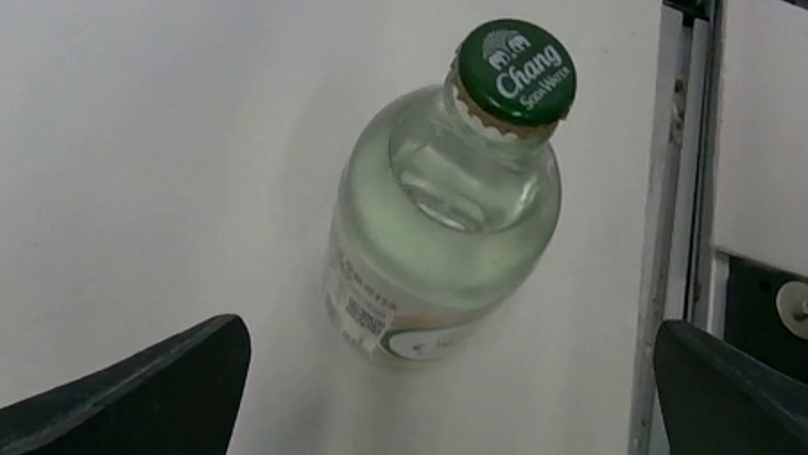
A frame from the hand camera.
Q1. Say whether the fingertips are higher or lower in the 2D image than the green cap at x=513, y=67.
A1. Lower.

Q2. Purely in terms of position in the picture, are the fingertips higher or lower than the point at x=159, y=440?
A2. Higher.

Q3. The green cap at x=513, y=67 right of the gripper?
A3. Yes.

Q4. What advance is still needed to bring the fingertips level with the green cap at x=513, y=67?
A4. Approx. 1.7 in.

